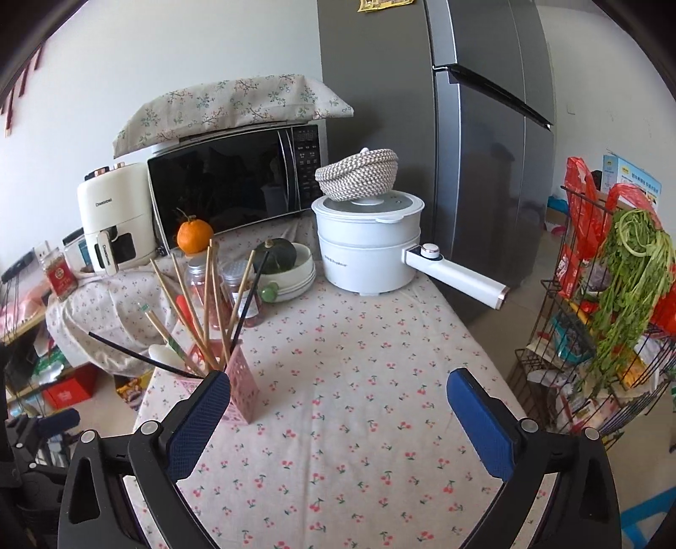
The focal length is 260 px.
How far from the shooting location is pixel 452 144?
471 mm

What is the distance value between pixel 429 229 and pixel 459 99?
0.349 meters

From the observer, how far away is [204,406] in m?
0.082

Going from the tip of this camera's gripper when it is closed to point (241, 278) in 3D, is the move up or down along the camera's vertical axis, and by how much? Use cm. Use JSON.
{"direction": "up", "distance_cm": 6.9}

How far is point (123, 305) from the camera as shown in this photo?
0.515 meters

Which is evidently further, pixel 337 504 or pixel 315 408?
pixel 315 408

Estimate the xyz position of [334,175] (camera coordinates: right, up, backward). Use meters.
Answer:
(-0.011, 0.234, -0.463)

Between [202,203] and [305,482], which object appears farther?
[202,203]

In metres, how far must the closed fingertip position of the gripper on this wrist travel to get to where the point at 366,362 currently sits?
0.286

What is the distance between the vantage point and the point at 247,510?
0.210 meters

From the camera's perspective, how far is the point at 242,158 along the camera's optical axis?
21.18 inches

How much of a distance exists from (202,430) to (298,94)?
692 millimetres

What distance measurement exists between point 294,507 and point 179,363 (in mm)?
218

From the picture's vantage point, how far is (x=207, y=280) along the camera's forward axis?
29.2 cm

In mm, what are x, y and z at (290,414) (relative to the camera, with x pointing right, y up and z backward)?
(-69, -162, -332)

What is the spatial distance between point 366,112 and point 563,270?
0.680 meters

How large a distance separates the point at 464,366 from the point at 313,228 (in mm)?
587

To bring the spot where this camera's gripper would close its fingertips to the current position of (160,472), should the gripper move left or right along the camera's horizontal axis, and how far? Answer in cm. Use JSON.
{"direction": "left", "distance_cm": 5.0}

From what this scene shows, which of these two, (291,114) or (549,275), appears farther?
(549,275)

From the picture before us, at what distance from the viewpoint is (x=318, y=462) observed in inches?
10.61

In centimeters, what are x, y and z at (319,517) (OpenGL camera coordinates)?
(-2.3, -24.1, -20.8)

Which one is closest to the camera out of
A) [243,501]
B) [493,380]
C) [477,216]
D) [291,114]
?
[243,501]

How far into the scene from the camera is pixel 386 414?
1.057 ft

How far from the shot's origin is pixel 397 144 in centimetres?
60.8

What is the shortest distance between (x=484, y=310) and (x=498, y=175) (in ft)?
1.759

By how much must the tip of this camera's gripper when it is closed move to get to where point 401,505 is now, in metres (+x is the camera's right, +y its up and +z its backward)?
(0.066, -0.193, -0.083)

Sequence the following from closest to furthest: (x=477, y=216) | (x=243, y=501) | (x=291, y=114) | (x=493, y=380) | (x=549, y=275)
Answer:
(x=243, y=501)
(x=493, y=380)
(x=291, y=114)
(x=477, y=216)
(x=549, y=275)
